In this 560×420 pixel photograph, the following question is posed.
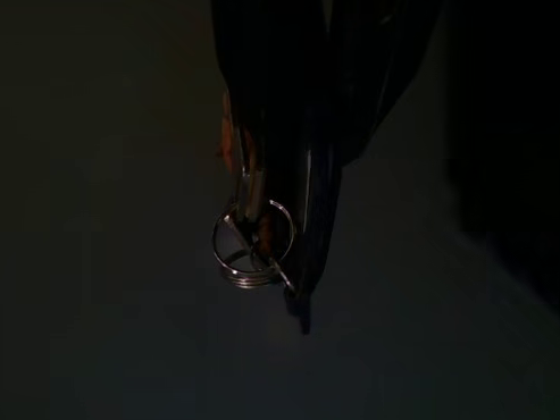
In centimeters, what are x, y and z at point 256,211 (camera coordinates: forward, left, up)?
(9.4, 0.5, 0.0)

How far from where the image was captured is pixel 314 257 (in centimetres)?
9.6

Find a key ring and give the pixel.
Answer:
(251,244)

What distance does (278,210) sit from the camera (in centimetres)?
9.5

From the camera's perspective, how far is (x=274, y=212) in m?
0.096

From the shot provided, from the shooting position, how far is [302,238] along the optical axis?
9.4cm

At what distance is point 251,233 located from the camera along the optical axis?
0.327 ft

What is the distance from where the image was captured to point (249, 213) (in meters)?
0.095

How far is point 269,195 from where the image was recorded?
0.092m

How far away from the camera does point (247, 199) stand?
0.093 metres
